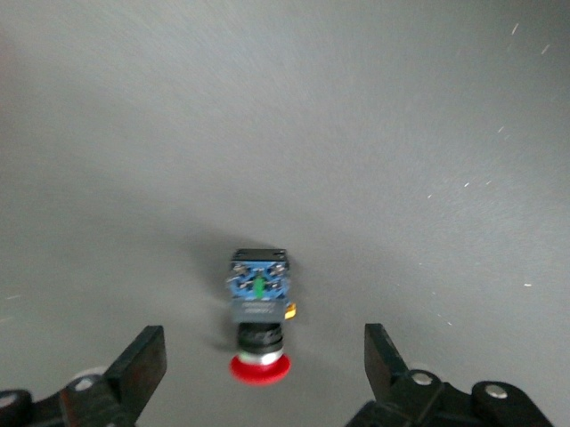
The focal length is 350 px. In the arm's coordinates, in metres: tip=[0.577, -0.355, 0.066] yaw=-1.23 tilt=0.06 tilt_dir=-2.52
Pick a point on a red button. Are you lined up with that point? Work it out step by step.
Red button: at (259, 366)
Spot straight below the gripper: (269, 310)
Error right in the image ≈ -0.007 m
Error up in the image ≈ -0.038 m
Image right, in the arm's axes = (cos(yaw), sin(yaw)) = (cos(-1.23), sin(-1.23)) = (0.334, -0.942)
Image up, in the arm's axes = (-sin(yaw), cos(yaw)) = (0.942, 0.334)
Move = error right * image right + error up * image up = -0.007 * (0.334, -0.942) + (-0.038) * (0.942, 0.334) = (-0.038, -0.006) m
New position = tip + move = (0.577, -0.355) + (-0.038, -0.006) = (0.539, -0.361) m
Length of the move = sqrt((-0.038)^2 + (-0.006)^2) = 0.038 m
Lined up (within 0.02 m)? 0.038 >= 0.02, so no
